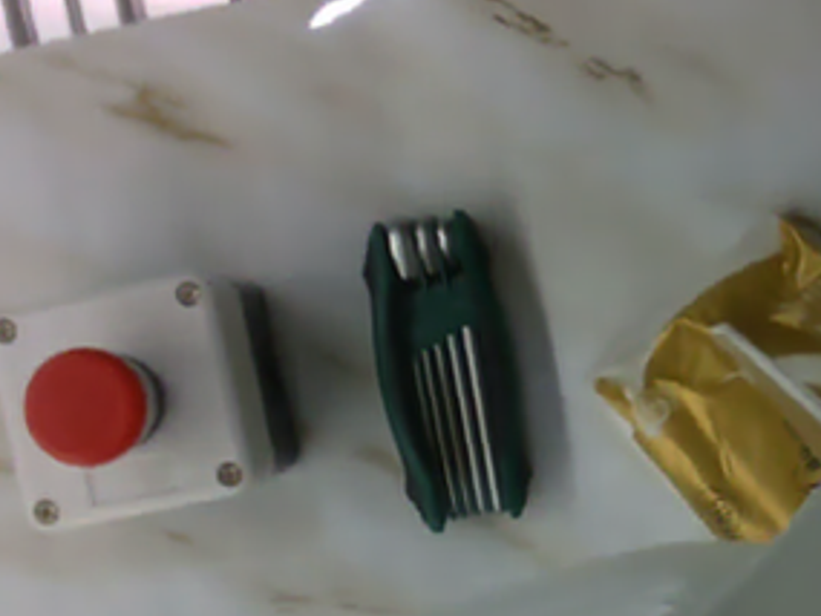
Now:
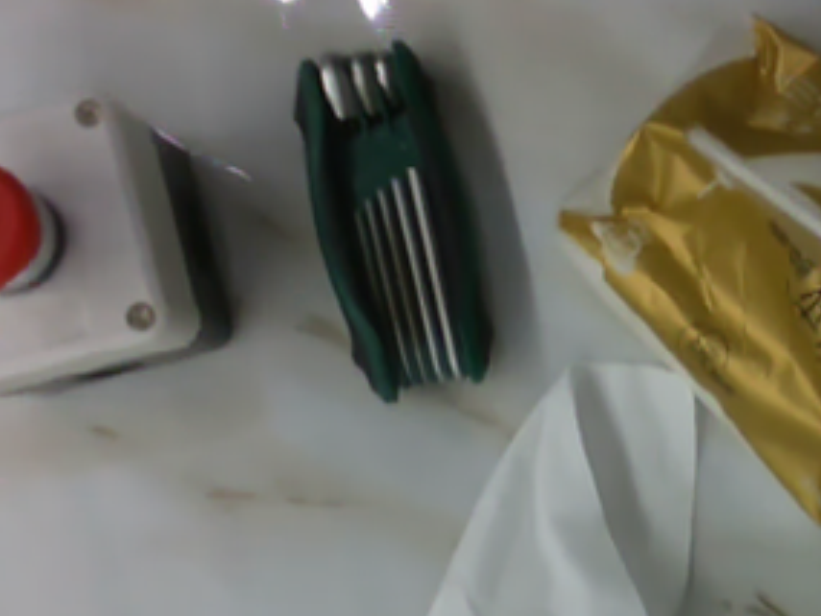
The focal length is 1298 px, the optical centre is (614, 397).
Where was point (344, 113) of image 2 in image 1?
[407, 273]
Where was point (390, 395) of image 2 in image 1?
[437, 526]
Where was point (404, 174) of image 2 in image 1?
[459, 331]
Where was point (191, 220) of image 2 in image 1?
[267, 361]
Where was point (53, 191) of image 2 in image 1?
[154, 362]
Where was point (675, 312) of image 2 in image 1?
[696, 476]
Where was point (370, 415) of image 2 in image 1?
[418, 538]
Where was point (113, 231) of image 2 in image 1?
[207, 399]
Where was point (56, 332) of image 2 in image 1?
[153, 485]
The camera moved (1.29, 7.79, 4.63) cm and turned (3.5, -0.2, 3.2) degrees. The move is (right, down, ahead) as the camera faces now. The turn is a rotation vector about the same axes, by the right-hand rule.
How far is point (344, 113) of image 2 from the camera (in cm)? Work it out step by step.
Same point in image 1: (407, 273)
Lens distortion: small
Without the rotation = (407, 273) rotated by (-3.5, 0.2, -3.2) degrees = (408, 364)
Shift in y = 364 - 113 = 251 px
Pixels from centre = 364 - 397 = -33 px
Depth = (focal length * move down - pixels from centre * move ahead) / shift = (1298 * 7.79 - (-33) * 4.63) / 251 = (10111.42 - (-152.79)) / 251 = 10264.21 / 251 = 40.9 cm
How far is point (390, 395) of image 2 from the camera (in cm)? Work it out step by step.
Same point in image 1: (437, 526)
Lens distortion: small
Without the rotation = (437, 526) rotated by (-3.5, 0.2, -3.2) degrees = (450, 616)
Shift in y = 616 - 395 = 221 px
Pixels from centre = 616 - 397 = 219 px
Depth = (focal length * move down - pixels from centre * move ahead) / shift = (1298 * 7.79 - 219 * 4.63) / 221 = (10111.42 - 1013.97) / 221 = 9097.45 / 221 = 41.2 cm
